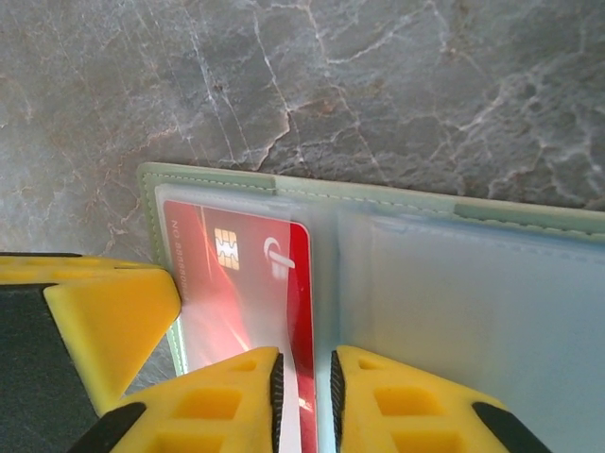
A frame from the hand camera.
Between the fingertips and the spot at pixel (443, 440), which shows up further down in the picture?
The spot at pixel (443, 440)
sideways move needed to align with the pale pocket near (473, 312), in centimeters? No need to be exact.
Right by 3 cm
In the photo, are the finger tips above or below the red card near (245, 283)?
Below
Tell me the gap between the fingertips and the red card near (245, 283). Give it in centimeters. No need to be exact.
3 cm
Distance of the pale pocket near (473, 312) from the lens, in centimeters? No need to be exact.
7 cm
